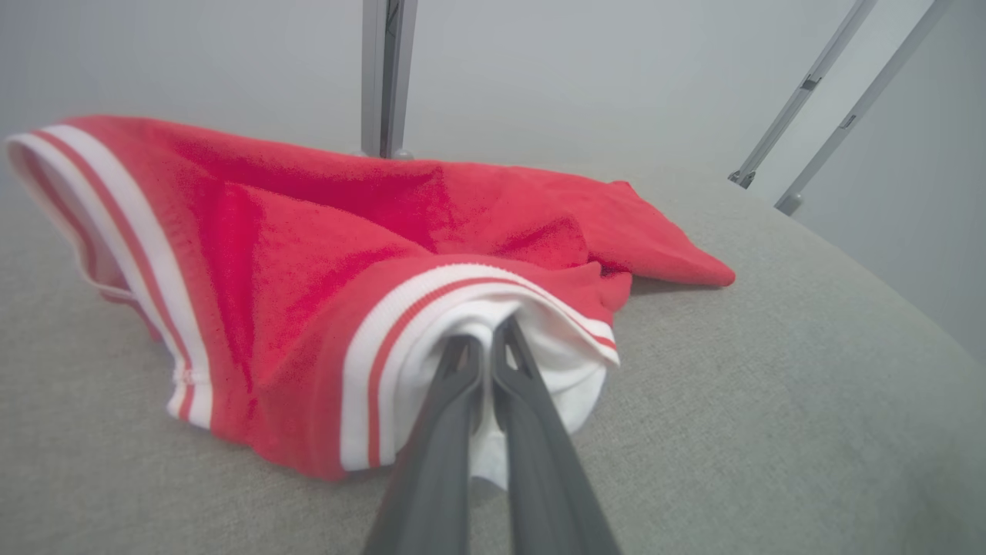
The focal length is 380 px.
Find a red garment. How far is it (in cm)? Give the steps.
Position in the image: (282, 251)
Endpoints: (336, 477), (377, 159)
Size in the image = √((377 − 336)² + (477 − 159)²) = 321 px
Physical size ≈ 11.2 cm
Depth = focal length × physical size ÷ size in the image = 380 × 11.2 ÷ 321 = 13.3 cm
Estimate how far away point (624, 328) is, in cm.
23.0
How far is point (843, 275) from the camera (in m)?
0.376
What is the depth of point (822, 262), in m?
0.384
